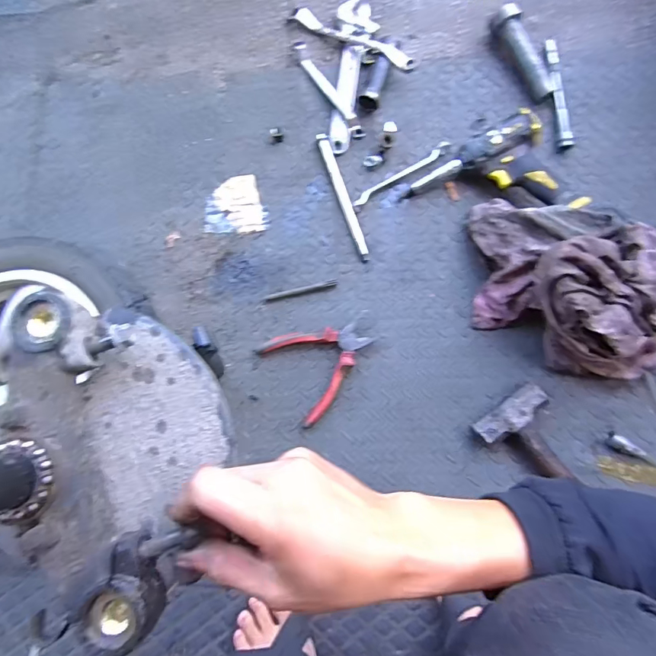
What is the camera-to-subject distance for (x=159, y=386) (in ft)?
1.080

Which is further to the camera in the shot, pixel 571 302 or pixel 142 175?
pixel 142 175

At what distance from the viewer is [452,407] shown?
70.0cm

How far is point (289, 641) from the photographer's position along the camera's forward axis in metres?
0.579

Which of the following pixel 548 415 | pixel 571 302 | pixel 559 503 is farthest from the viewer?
pixel 548 415

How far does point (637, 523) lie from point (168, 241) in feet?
2.254

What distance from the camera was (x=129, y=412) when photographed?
1.066ft

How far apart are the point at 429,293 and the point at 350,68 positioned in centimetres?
40.7

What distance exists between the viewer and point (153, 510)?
0.314 meters

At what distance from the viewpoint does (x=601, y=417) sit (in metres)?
0.686

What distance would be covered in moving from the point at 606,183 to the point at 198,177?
2.176 feet

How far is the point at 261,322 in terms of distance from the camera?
73.1 cm

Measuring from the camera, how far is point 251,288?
0.739 metres

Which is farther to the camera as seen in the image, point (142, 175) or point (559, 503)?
point (142, 175)

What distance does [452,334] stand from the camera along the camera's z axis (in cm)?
71.6

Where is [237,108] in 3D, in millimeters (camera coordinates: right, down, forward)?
(-158, -380, 773)

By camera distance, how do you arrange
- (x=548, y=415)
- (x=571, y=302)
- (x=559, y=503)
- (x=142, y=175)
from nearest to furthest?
(x=559, y=503), (x=571, y=302), (x=548, y=415), (x=142, y=175)

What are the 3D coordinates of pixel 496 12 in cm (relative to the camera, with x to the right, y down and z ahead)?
(27.2, -51.5, 74.3)

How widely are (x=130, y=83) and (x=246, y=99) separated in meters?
0.209

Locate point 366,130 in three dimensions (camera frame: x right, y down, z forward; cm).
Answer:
(6.3, -32.9, 75.5)

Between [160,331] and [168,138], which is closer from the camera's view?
[160,331]

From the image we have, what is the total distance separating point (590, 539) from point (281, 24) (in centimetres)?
86.2

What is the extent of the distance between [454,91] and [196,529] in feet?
2.533
